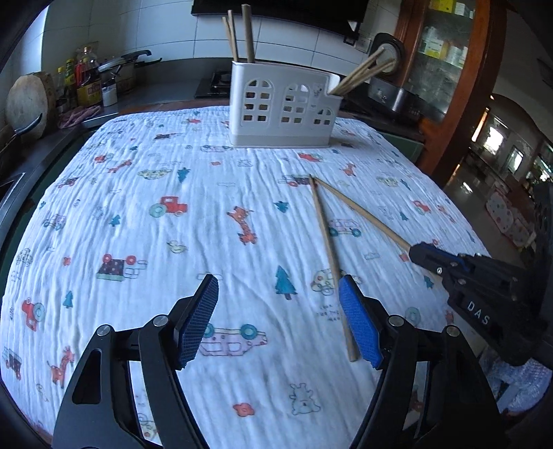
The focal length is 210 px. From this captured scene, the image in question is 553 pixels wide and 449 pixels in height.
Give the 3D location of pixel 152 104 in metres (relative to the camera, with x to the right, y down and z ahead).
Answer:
(-0.397, -0.374, 0.508)

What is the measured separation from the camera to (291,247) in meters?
0.21

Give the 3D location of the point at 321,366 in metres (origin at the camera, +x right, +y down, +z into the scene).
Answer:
(0.032, 0.108, 0.133)

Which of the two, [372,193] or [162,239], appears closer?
[162,239]

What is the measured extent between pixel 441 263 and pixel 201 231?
0.22m

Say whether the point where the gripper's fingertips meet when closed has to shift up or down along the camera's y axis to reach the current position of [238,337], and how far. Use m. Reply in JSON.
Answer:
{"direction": "down", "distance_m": 0.050}

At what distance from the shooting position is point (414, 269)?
0.21m

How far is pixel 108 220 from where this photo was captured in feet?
0.61

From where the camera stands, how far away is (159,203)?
219 mm

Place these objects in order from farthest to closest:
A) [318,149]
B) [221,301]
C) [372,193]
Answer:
[318,149] > [372,193] > [221,301]

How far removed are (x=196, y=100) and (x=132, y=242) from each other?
1.719 feet

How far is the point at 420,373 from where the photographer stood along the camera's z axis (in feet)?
0.41

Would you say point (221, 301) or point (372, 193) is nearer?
point (221, 301)

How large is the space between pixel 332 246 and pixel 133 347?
0.645ft

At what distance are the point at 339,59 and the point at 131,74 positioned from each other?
114.7cm

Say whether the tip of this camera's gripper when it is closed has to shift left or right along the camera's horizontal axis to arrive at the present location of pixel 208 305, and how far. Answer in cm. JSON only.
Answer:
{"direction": "left", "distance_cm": 3.6}

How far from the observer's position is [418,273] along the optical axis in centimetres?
20.8

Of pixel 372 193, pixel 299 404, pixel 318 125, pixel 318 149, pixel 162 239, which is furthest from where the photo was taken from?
pixel 318 149

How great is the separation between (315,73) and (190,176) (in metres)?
0.24

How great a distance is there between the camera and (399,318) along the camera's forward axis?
0.07 metres

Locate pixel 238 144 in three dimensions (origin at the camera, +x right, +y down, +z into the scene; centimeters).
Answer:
(-6.8, -13.3, 33.6)

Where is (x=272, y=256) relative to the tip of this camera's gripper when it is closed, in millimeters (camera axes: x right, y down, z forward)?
(-6, -4, 68)

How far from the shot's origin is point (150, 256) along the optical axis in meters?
0.17

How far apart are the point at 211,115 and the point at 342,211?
1.235ft

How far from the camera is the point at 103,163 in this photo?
0.26m

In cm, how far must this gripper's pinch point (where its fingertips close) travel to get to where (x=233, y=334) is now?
6.1
